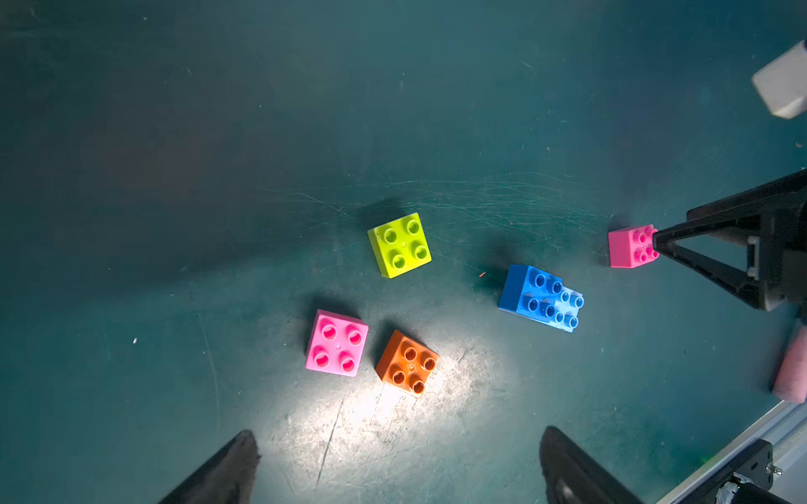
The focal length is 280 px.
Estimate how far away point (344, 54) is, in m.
0.17
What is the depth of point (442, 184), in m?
0.20
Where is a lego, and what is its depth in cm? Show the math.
Location: (400, 244)
Edge pixels: (391, 221), (409, 271)
Size in pixels = √((409 − 391)² + (271 − 221)²) = 53 px
True size ≈ 3.2 cm
Distance = focal length × true size ÷ size in pixels = 280 × 3.2 ÷ 53 = 16.9 cm
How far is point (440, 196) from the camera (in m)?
0.20
